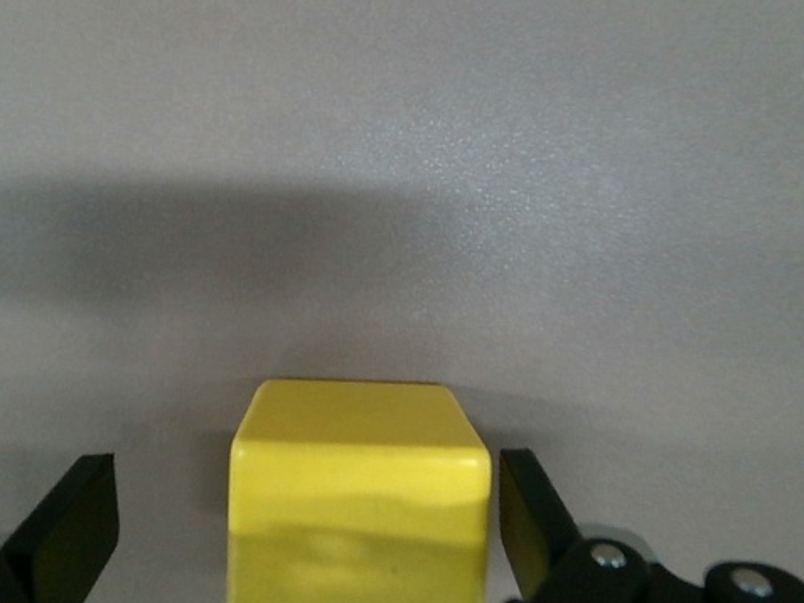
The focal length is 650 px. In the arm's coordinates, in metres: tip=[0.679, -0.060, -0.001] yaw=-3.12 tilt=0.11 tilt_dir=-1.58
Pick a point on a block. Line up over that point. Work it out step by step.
Block: pixel (359, 494)
Spot straight below the gripper: (308, 463)
Offset right in the picture ≈ 0.011 m
Offset up in the picture ≈ 0.010 m, after correcting for the viewing angle (in raw pixels, the point is below the landing spot)
Picture right, in the arm's axes = (cos(yaw), sin(yaw)) = (cos(-3.12), sin(-3.12)) = (-1.000, -0.022)
Picture up, in the arm's axes = (-sin(yaw), cos(yaw)) = (0.022, -1.000)
Move = offset right × picture right + offset up × picture up = 0.011 × (-1.000, -0.022) + 0.010 × (0.022, -1.000) = (-0.011, -0.010) m
Target = tip + move = (0.679, -0.060) + (-0.011, -0.010) = (0.668, -0.070) m
Length of the move = √((-0.011)² + (-0.010)²) = 0.015 m
Lined up already (within 0.02 m)? 0.015 < 0.02, so yes
